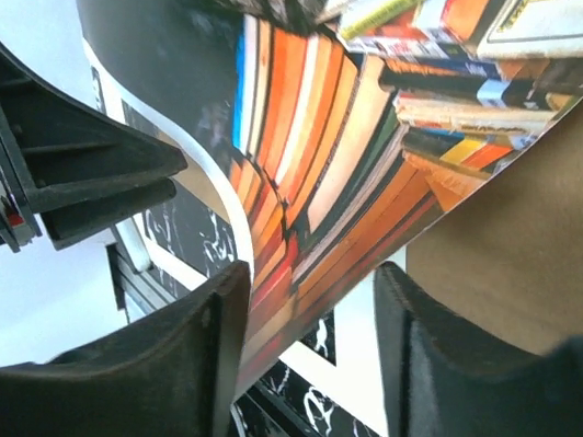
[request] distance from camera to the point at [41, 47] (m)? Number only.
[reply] 0.497
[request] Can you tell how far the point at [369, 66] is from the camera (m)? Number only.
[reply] 0.190
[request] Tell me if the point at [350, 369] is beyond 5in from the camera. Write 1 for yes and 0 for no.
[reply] 1
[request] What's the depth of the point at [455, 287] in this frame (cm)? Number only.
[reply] 18.2
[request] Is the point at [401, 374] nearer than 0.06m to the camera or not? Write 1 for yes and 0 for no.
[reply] 0
